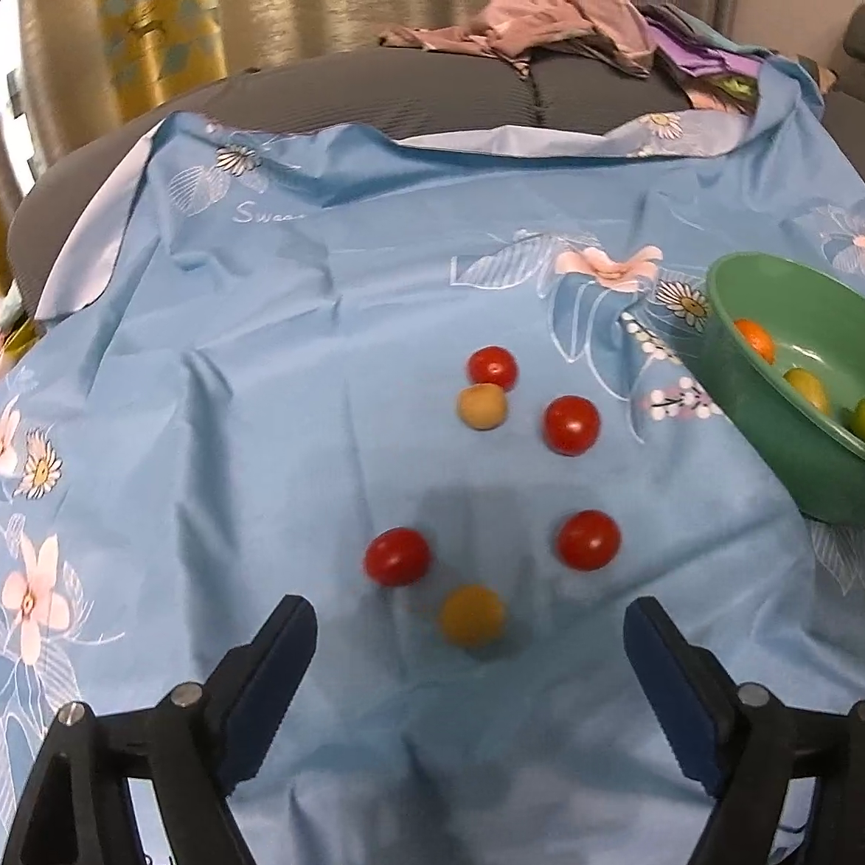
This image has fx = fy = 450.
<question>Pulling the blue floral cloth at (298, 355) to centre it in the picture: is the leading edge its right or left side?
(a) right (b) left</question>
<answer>a</answer>
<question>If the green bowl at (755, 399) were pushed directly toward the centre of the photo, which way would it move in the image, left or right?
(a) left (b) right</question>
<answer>a</answer>
